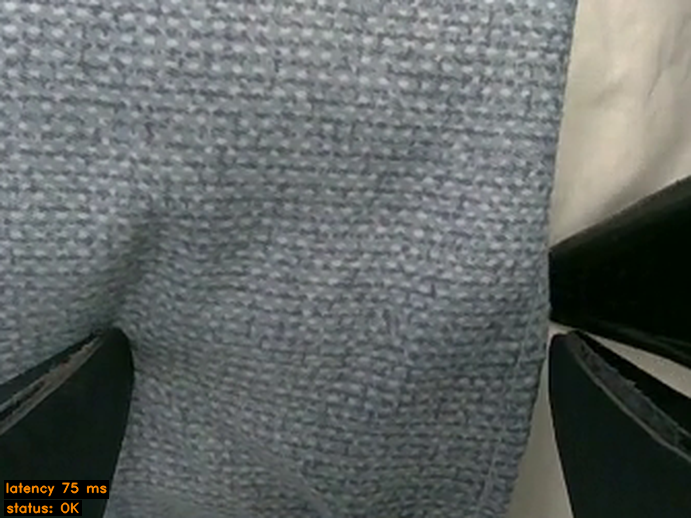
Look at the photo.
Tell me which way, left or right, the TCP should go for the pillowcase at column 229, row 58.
Left
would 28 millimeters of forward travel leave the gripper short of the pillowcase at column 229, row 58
No
